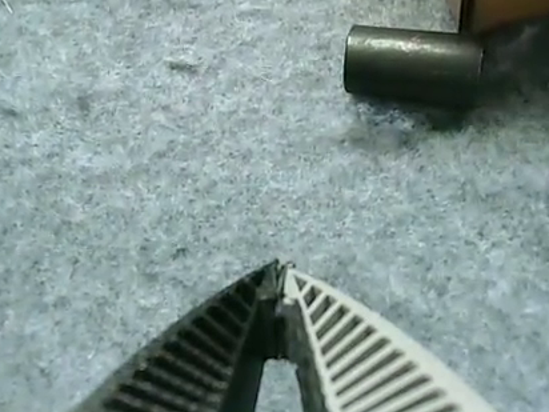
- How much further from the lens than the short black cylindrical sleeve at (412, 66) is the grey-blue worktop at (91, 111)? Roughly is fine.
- Around 4 centimeters
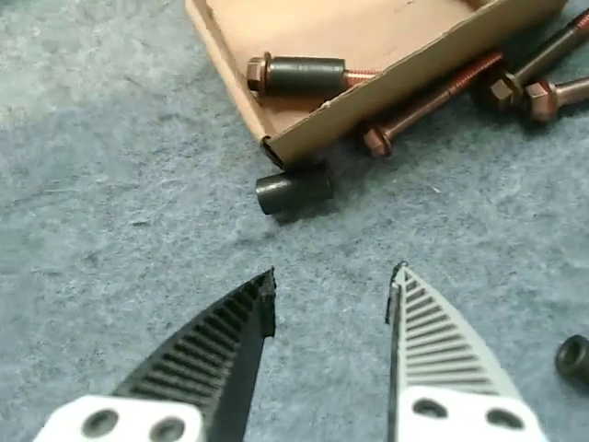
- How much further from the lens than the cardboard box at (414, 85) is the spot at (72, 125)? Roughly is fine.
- Around 5 centimeters
